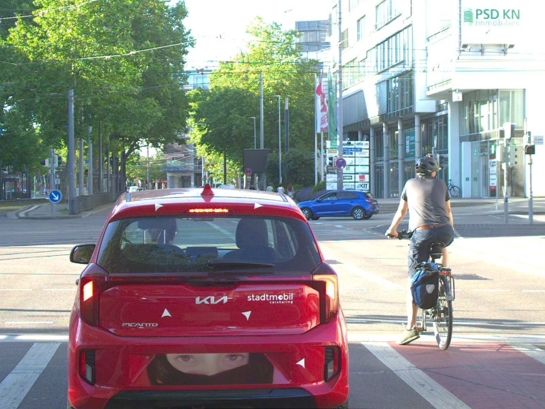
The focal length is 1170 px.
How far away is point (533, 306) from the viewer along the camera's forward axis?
50.0 ft

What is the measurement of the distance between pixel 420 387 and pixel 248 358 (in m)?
2.99

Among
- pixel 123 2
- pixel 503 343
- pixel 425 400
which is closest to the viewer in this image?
pixel 425 400

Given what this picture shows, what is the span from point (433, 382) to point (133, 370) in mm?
3589

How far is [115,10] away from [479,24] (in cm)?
2082

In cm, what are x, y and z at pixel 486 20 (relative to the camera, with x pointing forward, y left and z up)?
(6732, -1234, 1052)

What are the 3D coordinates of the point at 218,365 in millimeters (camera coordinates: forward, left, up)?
(6304, 294, -861)

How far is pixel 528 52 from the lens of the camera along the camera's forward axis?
6807 centimetres

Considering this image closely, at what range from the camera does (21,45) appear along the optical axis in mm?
64432

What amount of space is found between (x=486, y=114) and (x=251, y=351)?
68346 millimetres

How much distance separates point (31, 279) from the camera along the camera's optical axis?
1849 cm

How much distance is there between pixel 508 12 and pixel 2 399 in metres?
62.4

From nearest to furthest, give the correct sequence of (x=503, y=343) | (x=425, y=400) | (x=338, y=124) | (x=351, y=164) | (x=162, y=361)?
1. (x=162, y=361)
2. (x=425, y=400)
3. (x=503, y=343)
4. (x=351, y=164)
5. (x=338, y=124)

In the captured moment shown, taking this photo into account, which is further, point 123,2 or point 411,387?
point 123,2

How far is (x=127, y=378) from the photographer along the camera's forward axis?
6.26 metres

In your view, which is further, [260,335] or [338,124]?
[338,124]

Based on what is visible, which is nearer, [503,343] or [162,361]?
[162,361]

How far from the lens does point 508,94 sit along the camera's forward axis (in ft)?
225

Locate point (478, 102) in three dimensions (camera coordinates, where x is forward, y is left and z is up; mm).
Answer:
(75020, -13205, 6494)

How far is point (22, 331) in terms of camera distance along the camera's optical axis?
12152 millimetres

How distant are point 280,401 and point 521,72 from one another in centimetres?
6403

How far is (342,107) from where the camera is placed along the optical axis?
75604 mm

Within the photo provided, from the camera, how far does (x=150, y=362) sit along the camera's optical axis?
249 inches
